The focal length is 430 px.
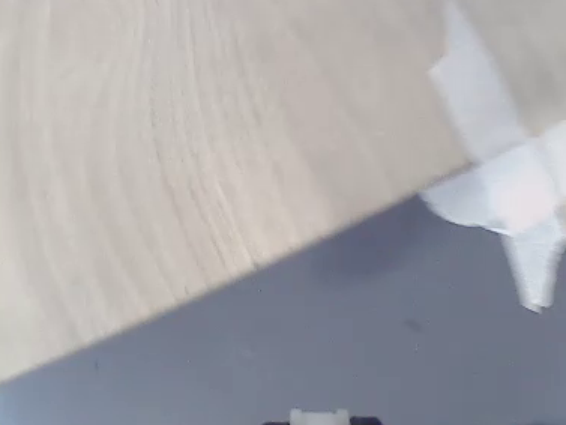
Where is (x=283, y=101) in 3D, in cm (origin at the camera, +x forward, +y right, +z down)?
(14.1, -0.1, -3.8)

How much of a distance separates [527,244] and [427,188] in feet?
0.158

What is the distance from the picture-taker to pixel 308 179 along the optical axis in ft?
0.460

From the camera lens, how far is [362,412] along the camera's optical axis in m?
0.136

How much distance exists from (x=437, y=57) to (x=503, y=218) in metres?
0.066

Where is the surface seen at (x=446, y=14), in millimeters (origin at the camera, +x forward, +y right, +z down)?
(144, 64, -82)

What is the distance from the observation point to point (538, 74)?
0.144 meters

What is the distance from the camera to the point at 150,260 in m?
0.139

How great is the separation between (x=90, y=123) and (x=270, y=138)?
0.072 metres

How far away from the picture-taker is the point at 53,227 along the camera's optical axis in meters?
0.139

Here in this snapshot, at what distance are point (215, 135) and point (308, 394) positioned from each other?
0.310 ft

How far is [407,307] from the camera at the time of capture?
0.454ft

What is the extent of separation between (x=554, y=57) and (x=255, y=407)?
195 millimetres

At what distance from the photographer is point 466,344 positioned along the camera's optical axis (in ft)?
0.452

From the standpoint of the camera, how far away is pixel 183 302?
138mm

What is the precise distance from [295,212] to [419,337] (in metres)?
0.061

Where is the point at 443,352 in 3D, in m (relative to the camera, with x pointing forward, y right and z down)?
(0.138, 0.056, 0.051)

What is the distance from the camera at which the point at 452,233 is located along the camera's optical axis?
14.0 centimetres
